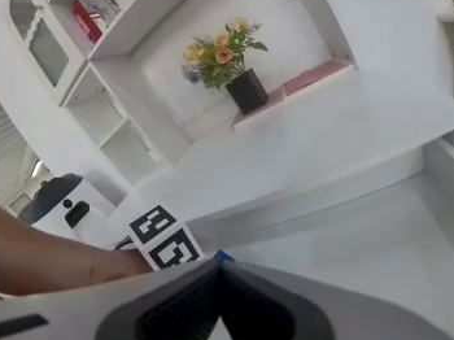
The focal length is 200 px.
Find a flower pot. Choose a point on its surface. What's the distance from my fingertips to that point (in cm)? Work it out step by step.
Where the fingertips would meet: at (215, 260), depth ~ 10.7 cm
Flower pot: at (248, 91), depth ~ 59.1 cm
Forward = object depth - fingertip depth = 59.1 - 10.7 = 48.4 cm
Right of the fingertips ~ 7.4 cm
Down from the fingertips ~ -29.3 cm
Total distance = sqrt(forward**2 + right**2 + down**2) = sqrt(48.4**2 + 7.4**2 + (-29.3)**2) = 57.1 cm
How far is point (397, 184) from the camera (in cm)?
27.1
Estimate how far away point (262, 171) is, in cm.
34.3
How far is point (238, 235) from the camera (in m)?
0.402
